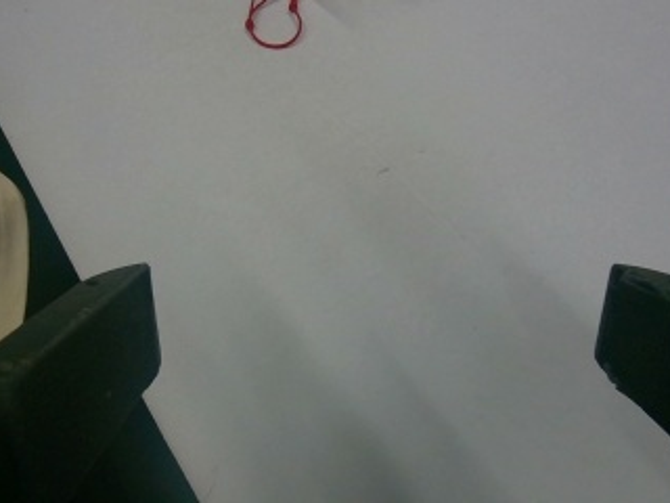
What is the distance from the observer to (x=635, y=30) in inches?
8.39

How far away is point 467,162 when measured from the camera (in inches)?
7.31

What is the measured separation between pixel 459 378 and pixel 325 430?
46 millimetres

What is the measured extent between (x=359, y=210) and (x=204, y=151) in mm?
74

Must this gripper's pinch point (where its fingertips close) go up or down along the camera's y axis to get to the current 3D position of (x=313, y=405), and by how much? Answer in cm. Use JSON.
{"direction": "down", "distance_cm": 4.4}

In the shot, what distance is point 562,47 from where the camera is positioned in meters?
0.211

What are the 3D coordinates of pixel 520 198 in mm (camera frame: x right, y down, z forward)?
(72, -21, 177)

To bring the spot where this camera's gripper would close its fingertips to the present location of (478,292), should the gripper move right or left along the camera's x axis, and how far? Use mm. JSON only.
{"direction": "right", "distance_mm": 42}

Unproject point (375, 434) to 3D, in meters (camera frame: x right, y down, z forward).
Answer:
(0.013, 0.058, 0.143)

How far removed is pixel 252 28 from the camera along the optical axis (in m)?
0.231

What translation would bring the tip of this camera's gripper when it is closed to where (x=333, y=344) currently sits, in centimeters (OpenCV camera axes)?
(-0.9, 2.6, 4.4)

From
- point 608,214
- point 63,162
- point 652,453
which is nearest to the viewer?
point 652,453

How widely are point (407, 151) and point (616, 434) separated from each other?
0.124 metres

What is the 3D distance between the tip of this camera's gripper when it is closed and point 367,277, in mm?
54

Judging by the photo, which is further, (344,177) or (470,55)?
(470,55)

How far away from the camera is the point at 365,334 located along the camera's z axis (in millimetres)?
157

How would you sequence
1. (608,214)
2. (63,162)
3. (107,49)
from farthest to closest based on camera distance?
(107,49) → (63,162) → (608,214)

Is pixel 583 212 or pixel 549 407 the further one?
pixel 583 212

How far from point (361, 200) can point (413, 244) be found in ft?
0.091

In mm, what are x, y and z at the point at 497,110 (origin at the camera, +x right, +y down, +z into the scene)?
(71, -61, 197)

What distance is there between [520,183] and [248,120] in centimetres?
11.9

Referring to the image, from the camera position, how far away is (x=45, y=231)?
0.185 metres

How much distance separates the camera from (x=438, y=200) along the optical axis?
0.179 m

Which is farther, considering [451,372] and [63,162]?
[63,162]

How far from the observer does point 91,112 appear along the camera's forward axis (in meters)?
0.213

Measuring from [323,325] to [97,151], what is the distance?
130mm

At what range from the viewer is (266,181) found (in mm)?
188
